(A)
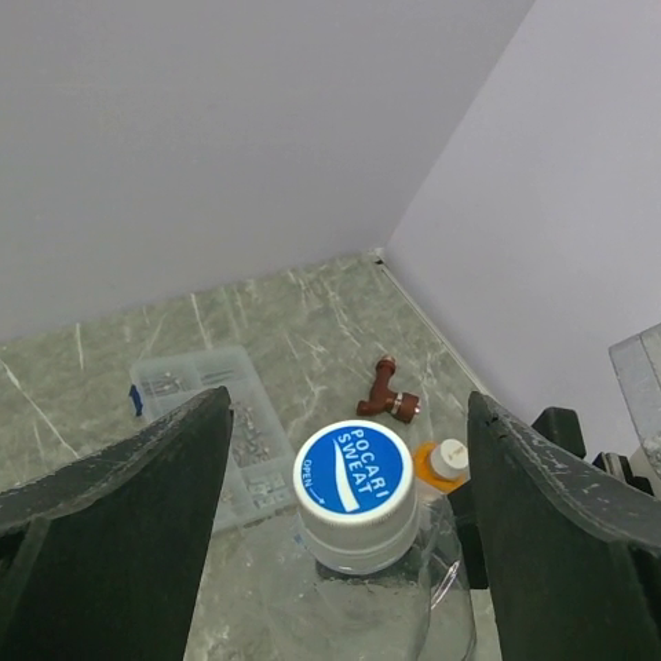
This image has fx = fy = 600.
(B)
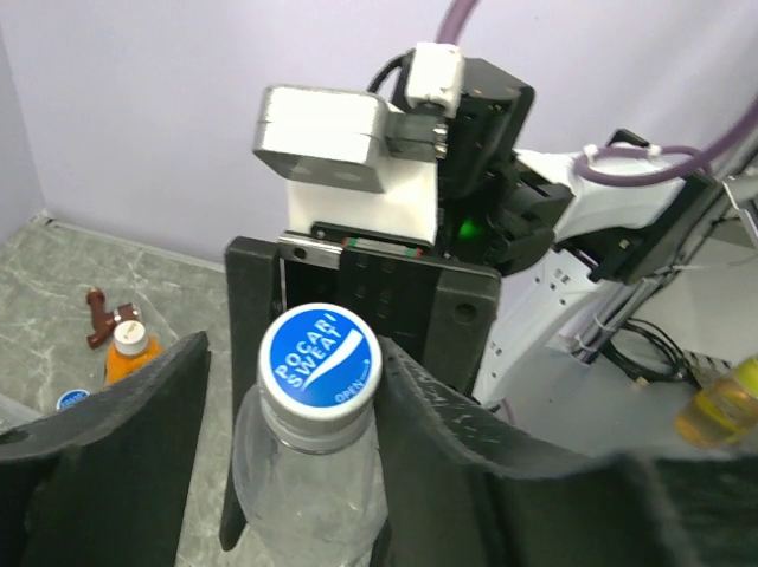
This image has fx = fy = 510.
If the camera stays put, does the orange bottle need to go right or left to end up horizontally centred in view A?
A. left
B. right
A.
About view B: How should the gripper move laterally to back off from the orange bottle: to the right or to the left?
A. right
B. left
A.
